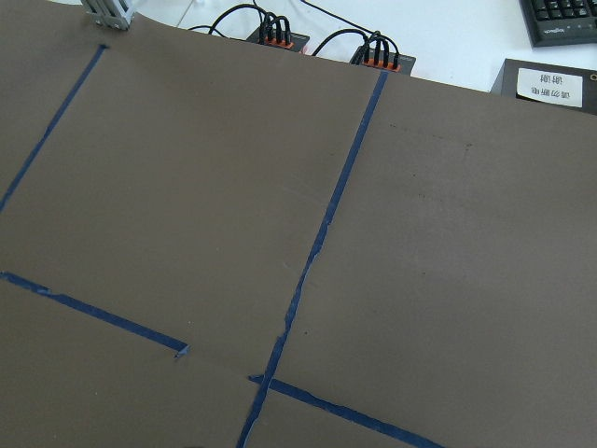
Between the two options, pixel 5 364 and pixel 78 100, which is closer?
pixel 5 364

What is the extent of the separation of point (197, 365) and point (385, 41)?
495mm

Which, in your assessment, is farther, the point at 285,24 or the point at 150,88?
the point at 285,24

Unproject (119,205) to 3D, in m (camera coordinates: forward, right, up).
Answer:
(0.523, -0.218, 0.020)

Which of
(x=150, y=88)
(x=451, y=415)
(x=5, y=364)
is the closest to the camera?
(x=451, y=415)

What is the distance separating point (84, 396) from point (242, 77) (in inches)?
16.56

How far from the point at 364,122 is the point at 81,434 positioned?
1.501 feet

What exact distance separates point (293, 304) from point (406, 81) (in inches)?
12.38

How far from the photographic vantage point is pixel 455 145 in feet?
1.659

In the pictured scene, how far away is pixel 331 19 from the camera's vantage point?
732 millimetres

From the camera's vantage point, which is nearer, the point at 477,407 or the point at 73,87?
the point at 477,407

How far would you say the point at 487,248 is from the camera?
455 millimetres

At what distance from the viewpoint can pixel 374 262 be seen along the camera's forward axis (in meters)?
0.462

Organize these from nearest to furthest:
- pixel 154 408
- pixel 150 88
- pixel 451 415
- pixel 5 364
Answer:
pixel 451 415 → pixel 154 408 → pixel 5 364 → pixel 150 88

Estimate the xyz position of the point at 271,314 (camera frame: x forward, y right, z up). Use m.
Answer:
(0.452, -0.029, -0.096)

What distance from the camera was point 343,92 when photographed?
0.550 m

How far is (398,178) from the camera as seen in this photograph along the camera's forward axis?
0.497 metres

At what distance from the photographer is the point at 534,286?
0.436m

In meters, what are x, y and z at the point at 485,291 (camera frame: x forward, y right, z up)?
(0.439, 0.189, -0.070)

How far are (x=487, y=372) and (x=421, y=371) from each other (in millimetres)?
62

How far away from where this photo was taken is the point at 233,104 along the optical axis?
0.562 m

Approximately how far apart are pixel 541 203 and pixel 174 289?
0.411 metres

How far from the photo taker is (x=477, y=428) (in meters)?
0.393
